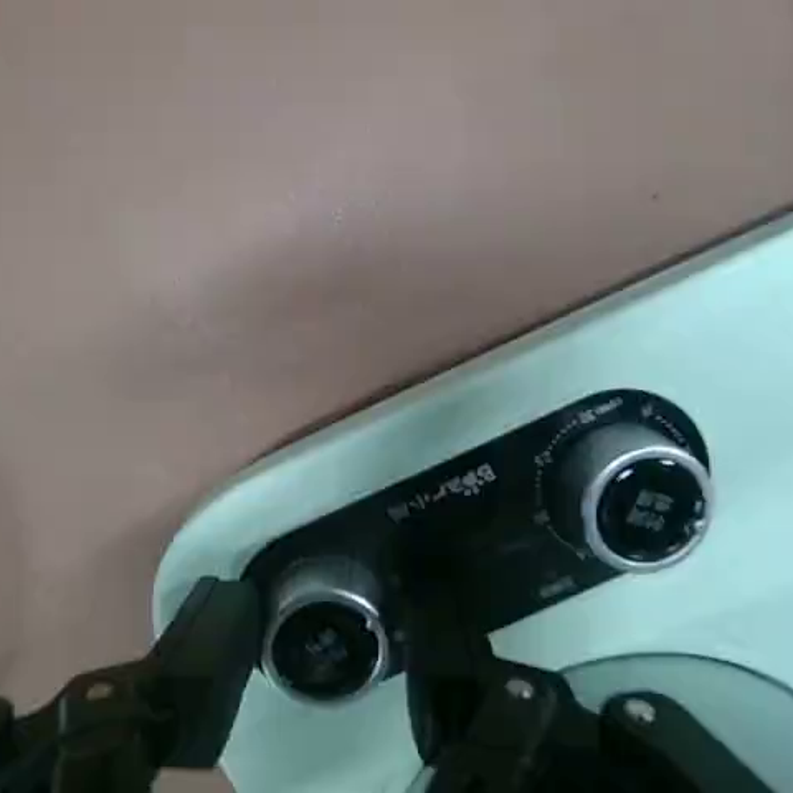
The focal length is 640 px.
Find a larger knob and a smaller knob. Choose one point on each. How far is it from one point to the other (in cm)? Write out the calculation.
Larger knob: at (645, 498), depth ≈ 14.2 cm
Smaller knob: at (324, 635), depth ≈ 14.4 cm
Gap across the image ≈ 7.8 cm
Depth gap = 14.4 − 14.2 = 0.2 cm
Total distance = √(gap across the image² + depth gap²) = √(7.8² + 0.2²) = 7.8 cm
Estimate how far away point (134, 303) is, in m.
0.209
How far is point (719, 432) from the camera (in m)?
0.159
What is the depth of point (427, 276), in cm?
21.1
